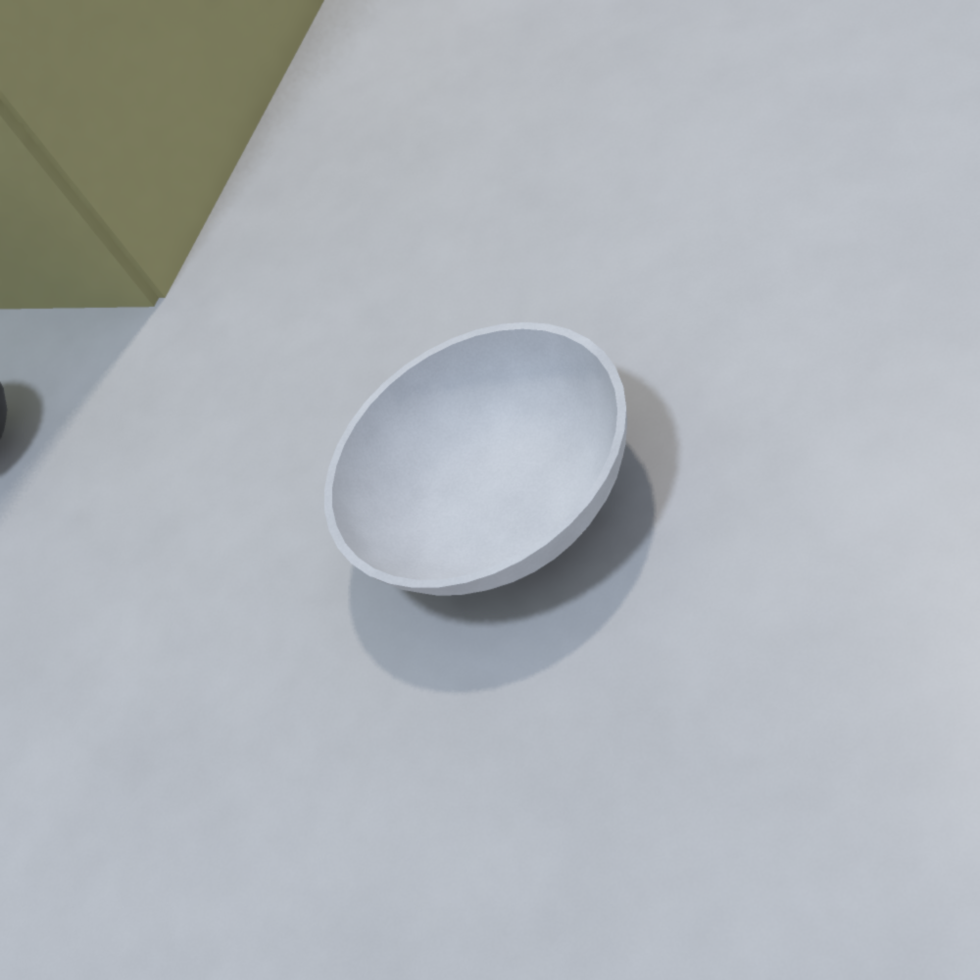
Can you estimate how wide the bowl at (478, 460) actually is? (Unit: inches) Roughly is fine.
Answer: 4 inches
